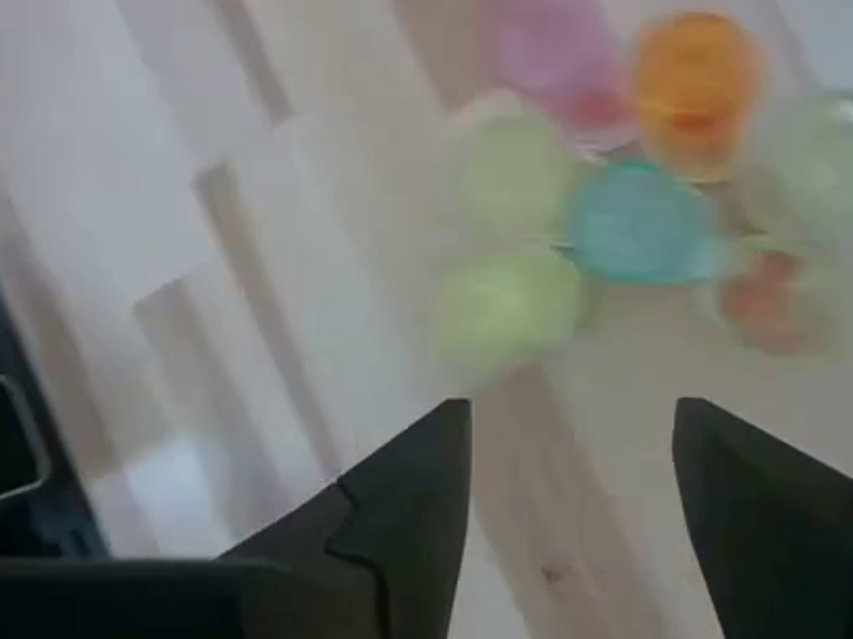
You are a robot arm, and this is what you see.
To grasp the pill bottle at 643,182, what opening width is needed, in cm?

2.7

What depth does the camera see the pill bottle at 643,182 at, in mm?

119

